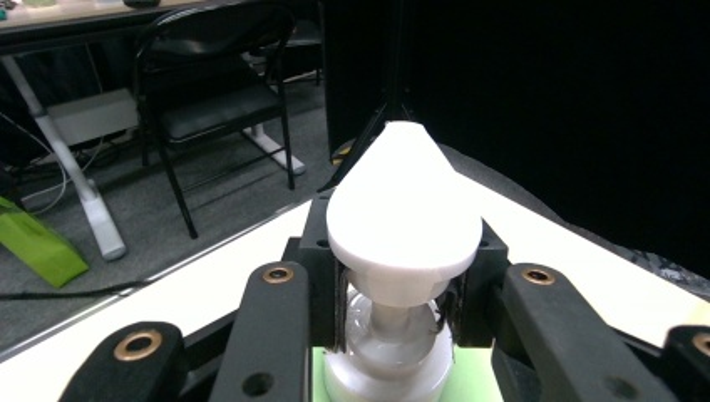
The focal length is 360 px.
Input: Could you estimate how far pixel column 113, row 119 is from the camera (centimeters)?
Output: 134.2
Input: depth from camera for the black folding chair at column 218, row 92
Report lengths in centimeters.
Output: 118.3
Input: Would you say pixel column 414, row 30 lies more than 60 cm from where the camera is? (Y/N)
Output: Y
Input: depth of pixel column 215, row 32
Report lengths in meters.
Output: 0.925
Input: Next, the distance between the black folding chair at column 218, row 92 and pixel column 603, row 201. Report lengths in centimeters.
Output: 128.3
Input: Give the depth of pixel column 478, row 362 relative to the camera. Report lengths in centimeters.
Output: 30.4
